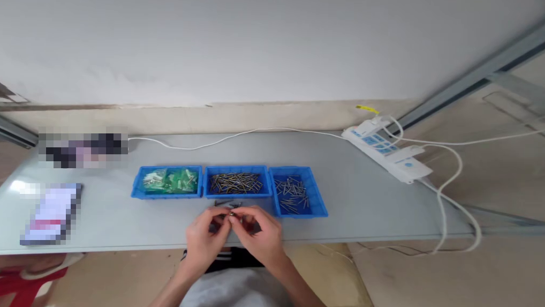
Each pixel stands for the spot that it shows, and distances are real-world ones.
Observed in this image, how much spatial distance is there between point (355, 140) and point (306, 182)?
0.823ft

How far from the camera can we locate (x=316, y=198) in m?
0.388

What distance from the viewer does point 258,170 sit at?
417mm

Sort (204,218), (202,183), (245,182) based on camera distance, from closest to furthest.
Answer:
(204,218) < (202,183) < (245,182)

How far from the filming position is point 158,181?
12.43 inches

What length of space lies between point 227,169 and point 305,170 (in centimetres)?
18.6

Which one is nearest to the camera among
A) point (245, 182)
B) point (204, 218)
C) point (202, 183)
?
point (204, 218)

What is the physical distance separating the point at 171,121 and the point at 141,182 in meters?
0.234

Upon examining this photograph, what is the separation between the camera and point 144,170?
0.323 meters

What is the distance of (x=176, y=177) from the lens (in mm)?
335

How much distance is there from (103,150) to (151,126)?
14.9 cm

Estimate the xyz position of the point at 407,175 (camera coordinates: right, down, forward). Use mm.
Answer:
(326, 77, 531)

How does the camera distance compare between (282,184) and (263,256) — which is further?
(282,184)

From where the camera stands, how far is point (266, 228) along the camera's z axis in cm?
28.0

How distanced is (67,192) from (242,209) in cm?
44.5

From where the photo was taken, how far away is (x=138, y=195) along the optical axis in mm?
295

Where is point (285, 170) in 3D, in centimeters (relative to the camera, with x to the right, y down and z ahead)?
(2.9, 5.3, 42.2)

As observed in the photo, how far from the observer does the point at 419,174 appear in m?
0.533

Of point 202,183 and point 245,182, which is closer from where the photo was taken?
point 202,183

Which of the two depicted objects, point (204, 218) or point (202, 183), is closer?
point (204, 218)

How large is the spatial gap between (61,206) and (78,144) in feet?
0.693

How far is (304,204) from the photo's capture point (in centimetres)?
40.6

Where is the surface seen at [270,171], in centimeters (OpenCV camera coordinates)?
(-0.7, 5.5, 39.6)
